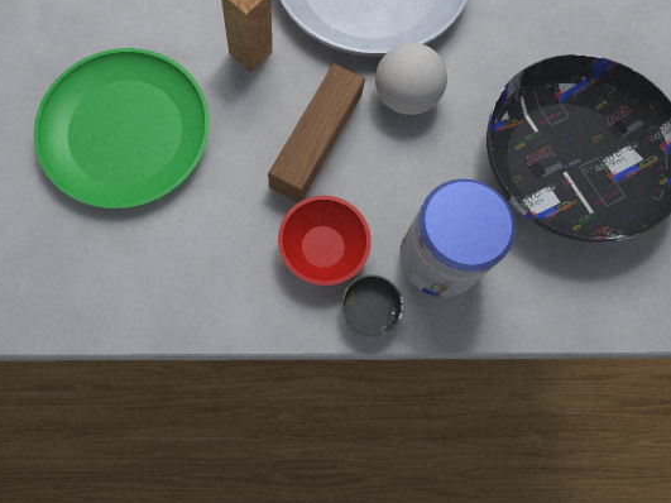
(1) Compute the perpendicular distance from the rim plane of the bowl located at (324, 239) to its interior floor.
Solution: 0.025 m
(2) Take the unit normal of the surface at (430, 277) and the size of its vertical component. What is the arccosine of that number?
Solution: 90 degrees
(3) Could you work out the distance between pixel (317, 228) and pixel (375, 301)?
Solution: 0.084 m
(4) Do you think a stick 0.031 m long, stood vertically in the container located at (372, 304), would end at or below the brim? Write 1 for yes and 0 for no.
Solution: 0
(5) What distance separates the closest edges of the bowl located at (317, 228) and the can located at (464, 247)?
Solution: 0.029 m
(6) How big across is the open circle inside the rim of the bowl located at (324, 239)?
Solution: 0.073 m
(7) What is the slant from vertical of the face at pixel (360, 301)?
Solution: 90 degrees
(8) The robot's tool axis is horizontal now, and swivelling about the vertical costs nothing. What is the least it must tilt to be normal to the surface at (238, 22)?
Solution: 0 degrees
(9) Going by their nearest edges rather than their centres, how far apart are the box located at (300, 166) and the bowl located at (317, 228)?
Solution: 0.006 m
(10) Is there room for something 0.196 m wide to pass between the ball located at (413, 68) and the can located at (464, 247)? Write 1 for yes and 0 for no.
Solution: 0
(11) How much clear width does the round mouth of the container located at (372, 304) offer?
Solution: 0.049 m
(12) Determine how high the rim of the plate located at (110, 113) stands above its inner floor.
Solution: 0.014 m
